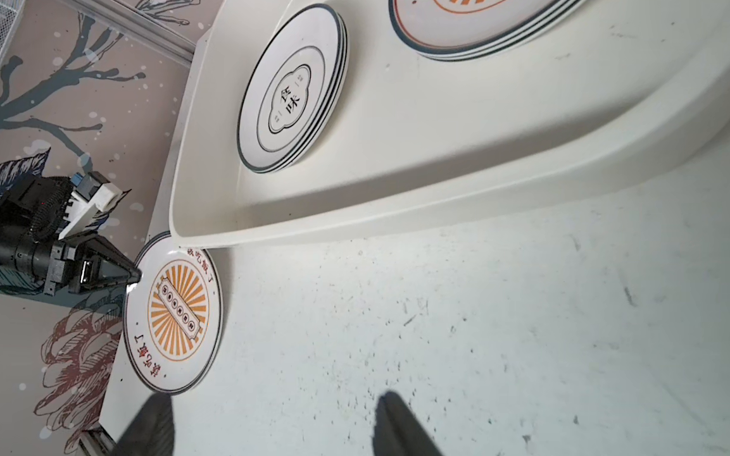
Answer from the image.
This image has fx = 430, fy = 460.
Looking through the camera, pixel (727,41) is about fourteen centimetres away.
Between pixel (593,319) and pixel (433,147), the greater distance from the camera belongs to pixel (433,147).
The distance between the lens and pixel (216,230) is forty-four centimetres.
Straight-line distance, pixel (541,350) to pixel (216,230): thirty-two centimetres.
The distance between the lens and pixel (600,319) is twenty-three centimetres.
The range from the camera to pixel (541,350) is twenty-five centimetres.
